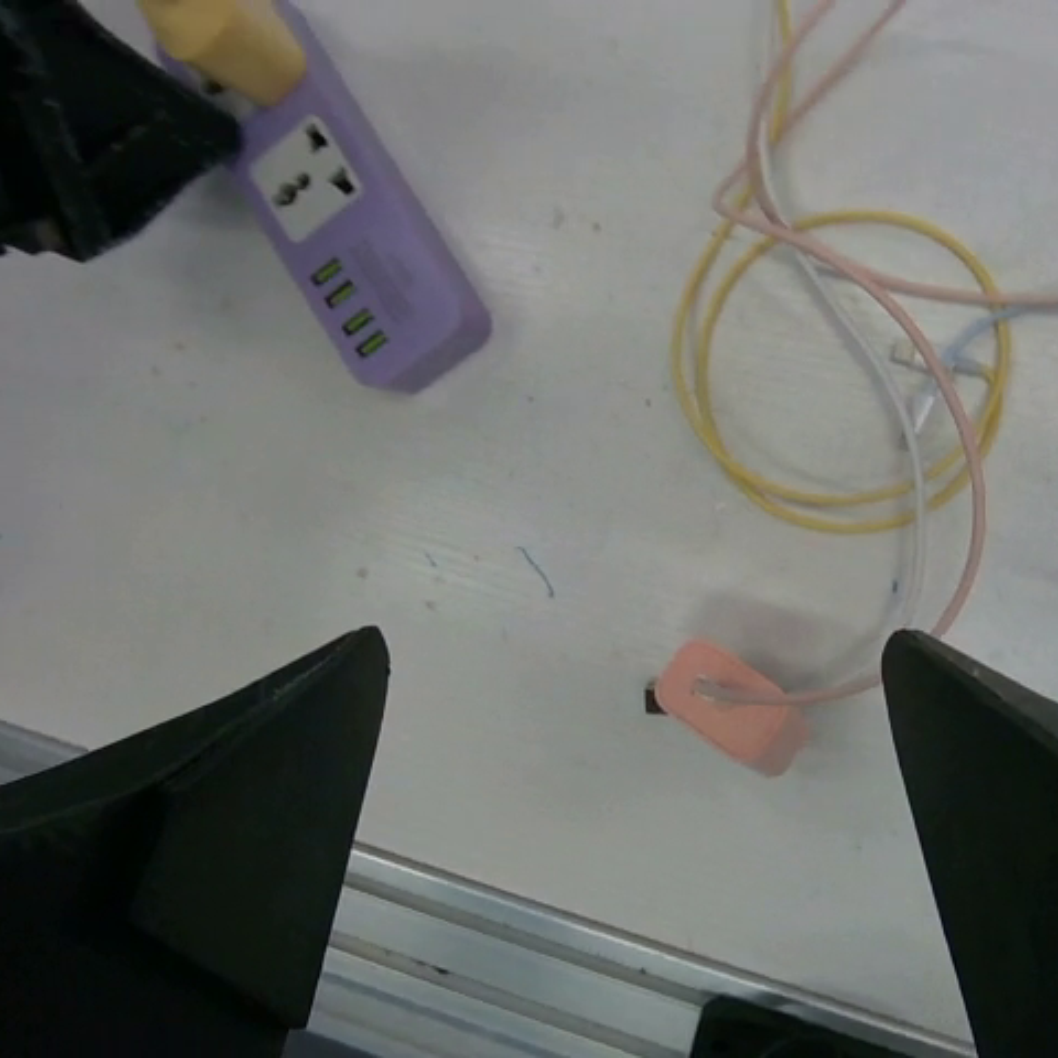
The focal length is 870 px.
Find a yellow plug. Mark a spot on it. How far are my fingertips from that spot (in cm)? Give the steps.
Where the fingertips would meet: pixel (633, 647), depth ≈ 14.9 cm
Yellow plug: pixel (234, 42), depth ≈ 27.3 cm
Forward = object depth − fingertip depth = 27.3 − 14.9 = 12.4 cm
Right of the fingertips ≈ -12.8 cm
Down from the fingertips ≈ -17.7 cm
Straight-line distance = √(forward² + right² + down²) = √(12.4² + (-12.8)² + (-17.7)²) = 25.1 cm
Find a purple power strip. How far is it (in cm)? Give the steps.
Pixel: (391, 296)
Edge pixels: (273, 243), (395, 167)
Apparent size = √((395 − 273)² + (243 − 167)²) = 144 px
True size ≈ 5.2 cm
Distance from the camera = focal length × true size ÷ apparent size = 870 × 5.2 ÷ 144 = 31.4 cm
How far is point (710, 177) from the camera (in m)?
0.312
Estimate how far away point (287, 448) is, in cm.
35.4
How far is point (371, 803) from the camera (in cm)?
36.4
